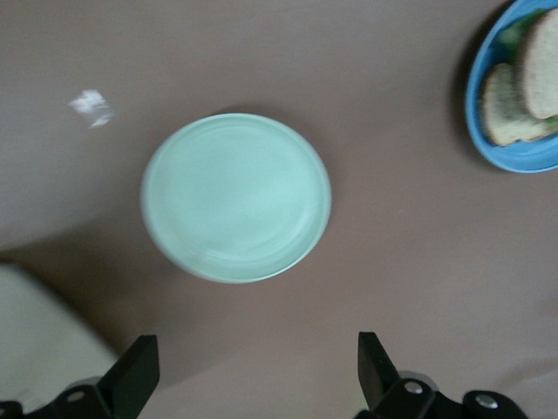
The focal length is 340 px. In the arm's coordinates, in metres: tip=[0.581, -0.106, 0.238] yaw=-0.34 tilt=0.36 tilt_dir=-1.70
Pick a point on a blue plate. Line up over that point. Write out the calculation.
Blue plate: pixel (537, 156)
Spot straight below the gripper: (254, 178)
Gap right in the image ≈ 0.334 m
Gap up in the image ≈ 0.010 m
Image right, in the arm's axes = (cos(yaw), sin(yaw)) = (cos(-0.34), sin(-0.34)) = (0.943, -0.333)
Image up, in the arm's axes = (-sin(yaw), cos(yaw)) = (0.333, 0.943)
Move = gap right × image right + gap up × image up = 0.334 × (0.943, -0.333) + 0.010 × (0.333, 0.943) = (0.318, -0.102) m
Target = tip + move = (0.581, -0.106) + (0.318, -0.102) = (0.899, -0.208) m
Distance to move = √(0.318² + (-0.102)²) = 0.334 m
Already lined up (within 0.02 m)? 0.334 ≥ 0.02, so no
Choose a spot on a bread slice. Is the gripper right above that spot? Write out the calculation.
Bread slice: pixel (506, 121)
Spot straight below the gripper: (254, 178)
Gap right in the image ≈ 0.281 m
Gap up in the image ≈ 0.053 m
Image right, in the arm's axes = (cos(yaw), sin(yaw)) = (cos(-0.34), sin(-0.34)) = (0.943, -0.333)
Image up, in the arm's axes = (-sin(yaw), cos(yaw)) = (0.333, 0.943)
Move = gap right × image right + gap up × image up = 0.281 × (0.943, -0.333) + 0.053 × (0.333, 0.943) = (0.283, -0.044) m
Target = tip + move = (0.581, -0.106) + (0.283, -0.044) = (0.864, -0.150) m
Distance to move = √(0.283² + (-0.044)²) = 0.286 m
Lined up (within 0.02 m)? 0.286 ≥ 0.02, so no
